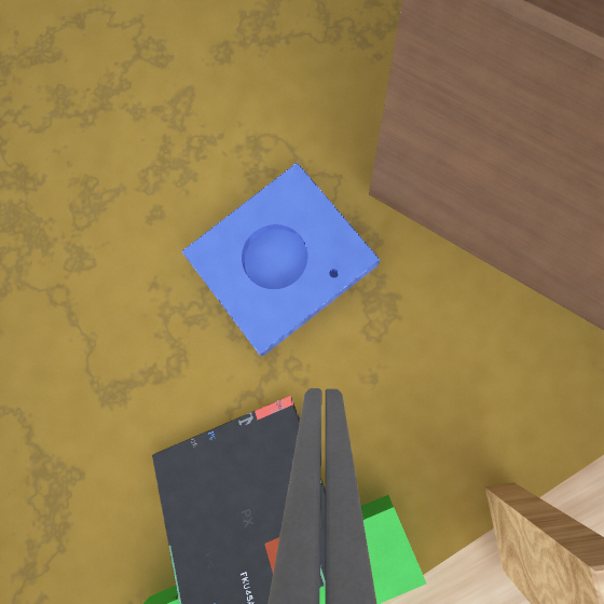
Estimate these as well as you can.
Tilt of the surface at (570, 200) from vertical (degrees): 0
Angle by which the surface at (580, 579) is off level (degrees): 90
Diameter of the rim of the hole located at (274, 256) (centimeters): 3.1
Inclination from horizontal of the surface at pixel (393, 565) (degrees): 0
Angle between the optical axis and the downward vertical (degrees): 10
